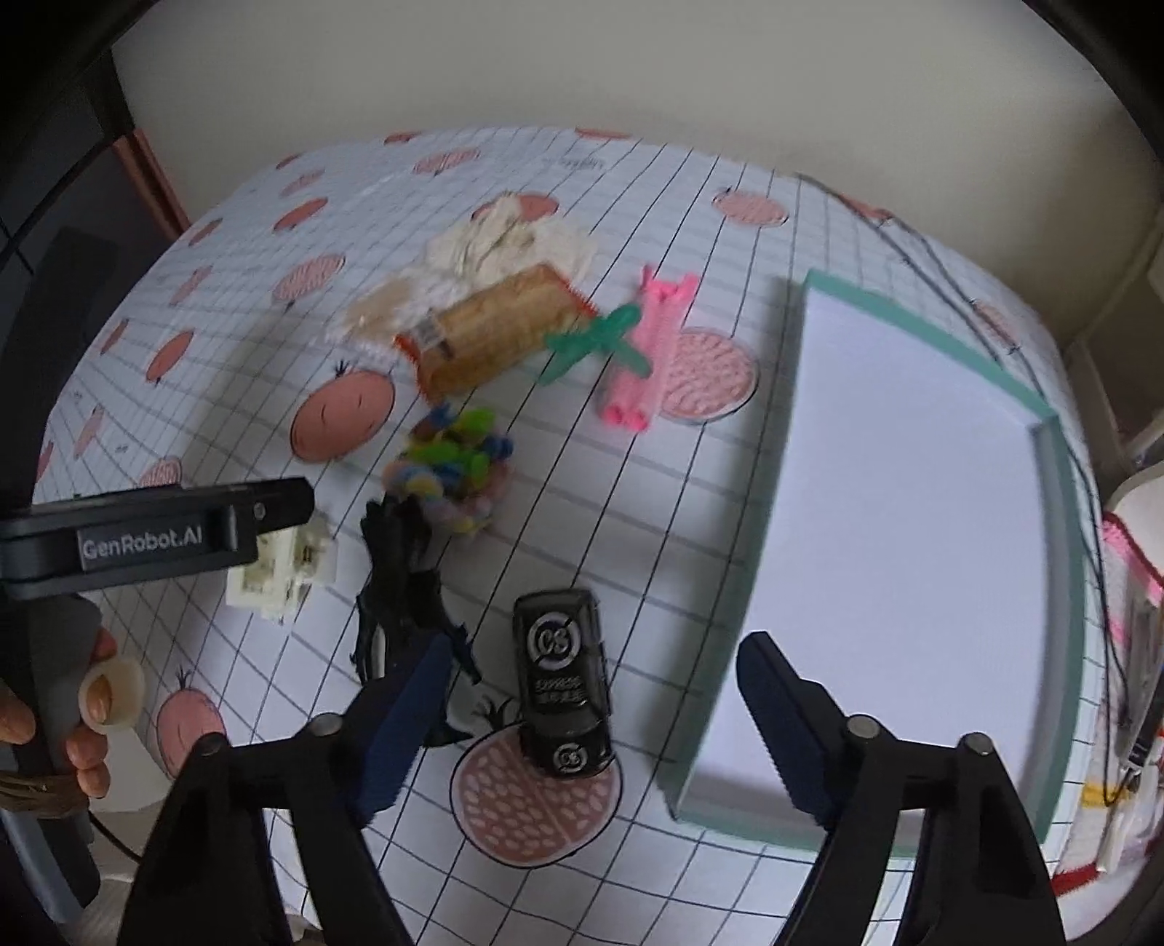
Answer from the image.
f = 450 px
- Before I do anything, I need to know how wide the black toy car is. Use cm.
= 3.2
